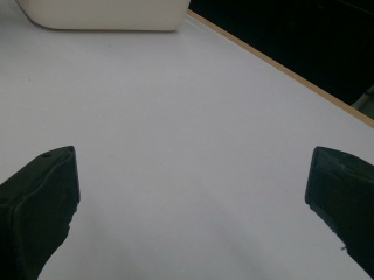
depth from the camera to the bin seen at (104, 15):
0.33 m
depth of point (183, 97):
0.29 m
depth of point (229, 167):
0.22 m
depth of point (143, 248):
0.15 m
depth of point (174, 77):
0.31 m
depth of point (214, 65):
0.38 m
